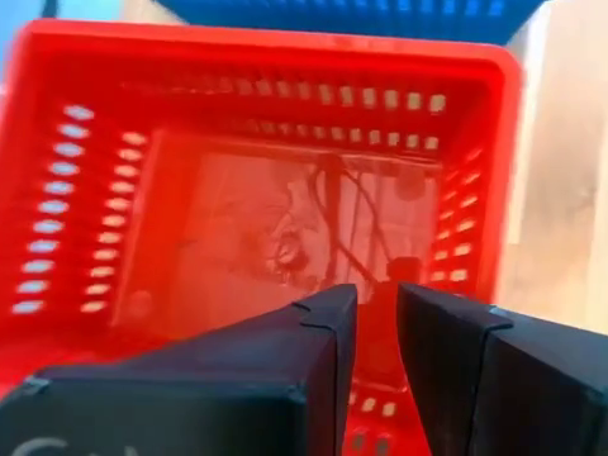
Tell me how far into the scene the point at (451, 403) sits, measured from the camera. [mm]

68 millimeters

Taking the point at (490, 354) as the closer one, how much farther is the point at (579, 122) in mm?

226 millimeters

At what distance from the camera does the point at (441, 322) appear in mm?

79 millimeters

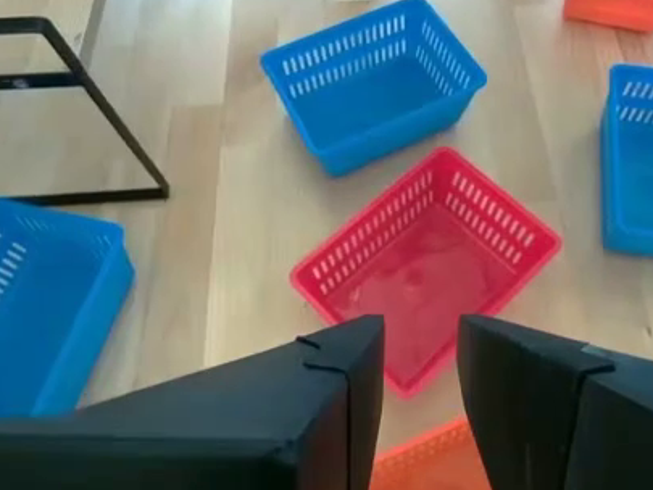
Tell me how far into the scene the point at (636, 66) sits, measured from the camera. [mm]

402 millimeters

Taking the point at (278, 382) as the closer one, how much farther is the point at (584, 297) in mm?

319 millimeters

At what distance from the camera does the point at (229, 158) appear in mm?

466 millimeters

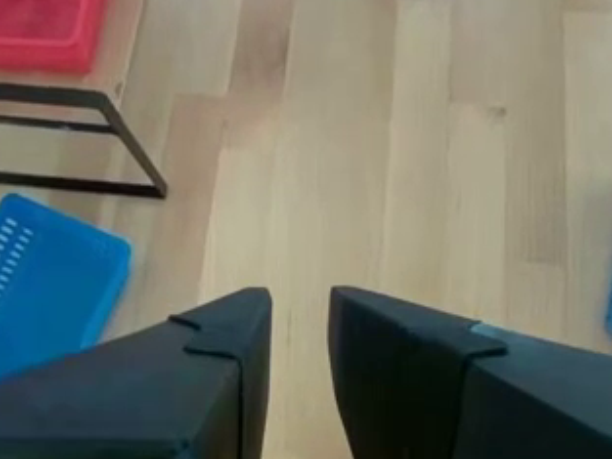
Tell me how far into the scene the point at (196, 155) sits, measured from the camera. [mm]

541 millimeters

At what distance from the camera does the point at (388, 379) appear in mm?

82 millimeters

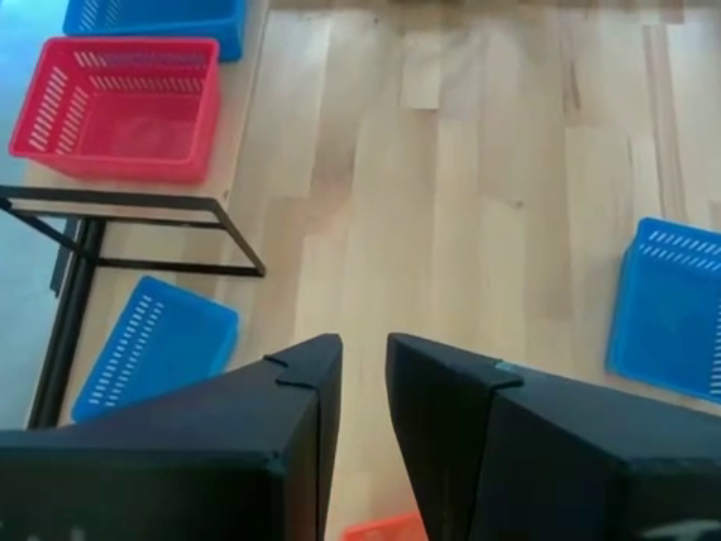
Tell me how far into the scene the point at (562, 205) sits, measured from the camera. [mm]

553 millimeters

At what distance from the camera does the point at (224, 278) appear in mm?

537 millimeters

